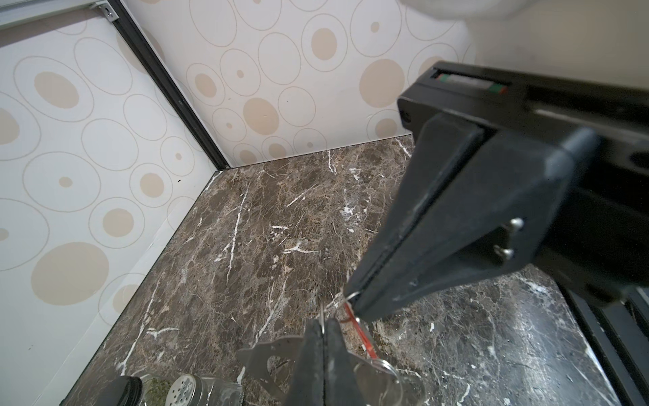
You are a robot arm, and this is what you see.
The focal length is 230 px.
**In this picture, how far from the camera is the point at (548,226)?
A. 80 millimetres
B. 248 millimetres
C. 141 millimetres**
A. 80 millimetres

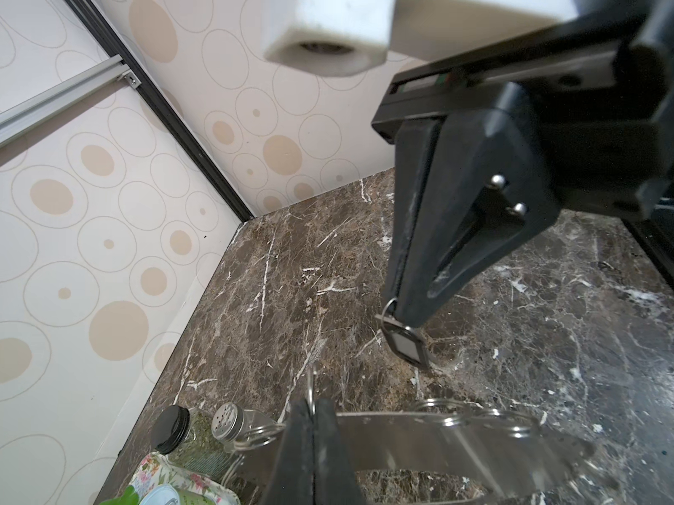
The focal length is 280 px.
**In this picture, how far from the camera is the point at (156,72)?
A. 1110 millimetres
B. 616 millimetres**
B. 616 millimetres

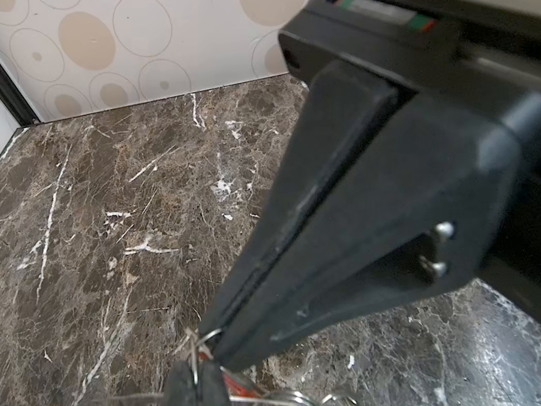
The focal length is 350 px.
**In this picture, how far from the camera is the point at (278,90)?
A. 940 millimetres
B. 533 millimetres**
B. 533 millimetres

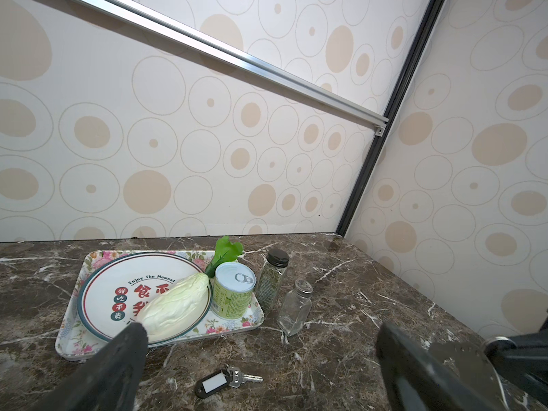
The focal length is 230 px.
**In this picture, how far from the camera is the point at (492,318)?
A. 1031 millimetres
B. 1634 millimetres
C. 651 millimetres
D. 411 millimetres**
C. 651 millimetres

